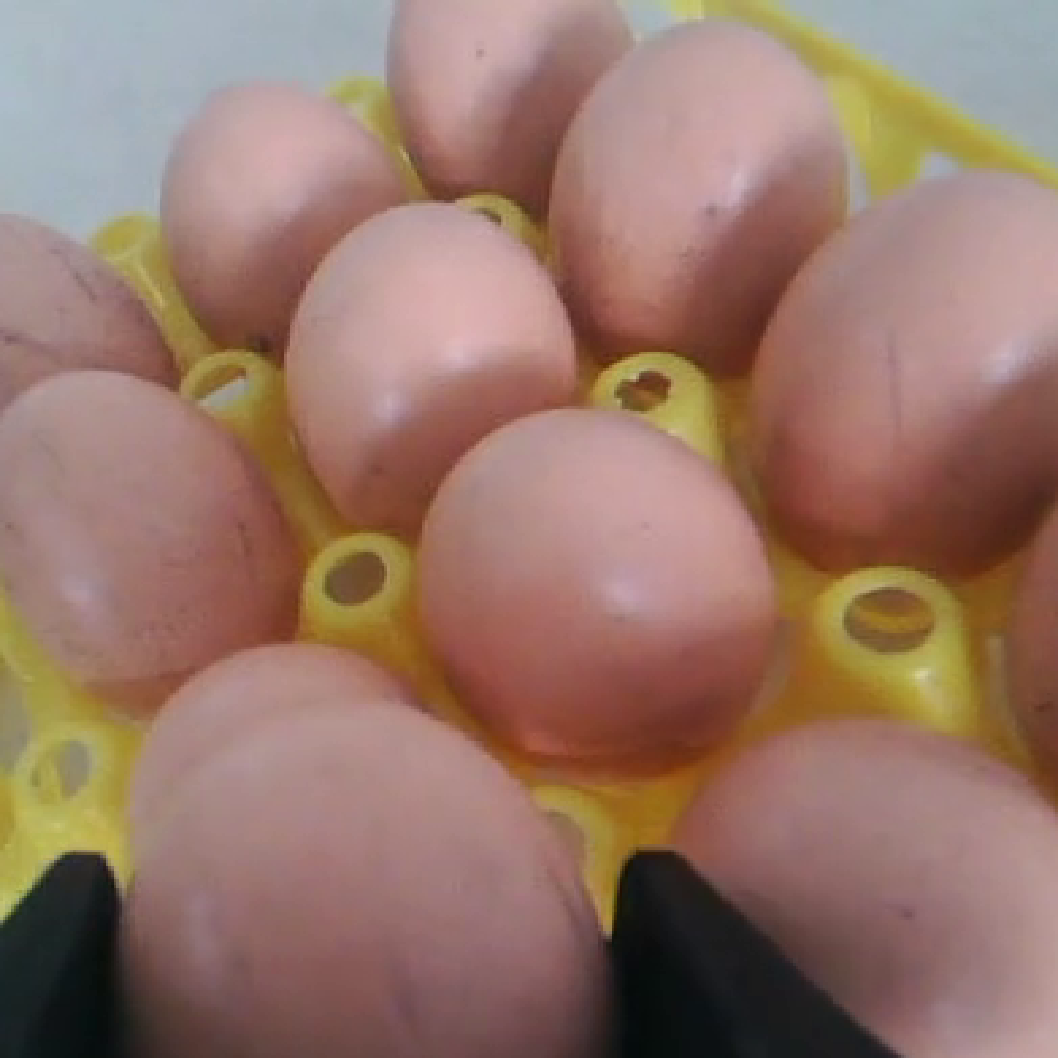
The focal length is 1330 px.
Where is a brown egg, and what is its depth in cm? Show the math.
Pixel: (940, 358)
Edges: (927, 568), (946, 176)
Apparent span = sqrt((946 - 927)**2 + (568 - 176)**2) = 392 px
Actual span ~ 4.4 cm
Distance from the camera = focal length * actual span / apparent span = 1330 * 4.4 / 392 = 14.9 cm
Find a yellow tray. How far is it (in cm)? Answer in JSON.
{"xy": [910, 650], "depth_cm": 14.1}
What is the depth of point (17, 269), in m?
0.195
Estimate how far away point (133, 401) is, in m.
0.178
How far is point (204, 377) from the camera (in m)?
0.208
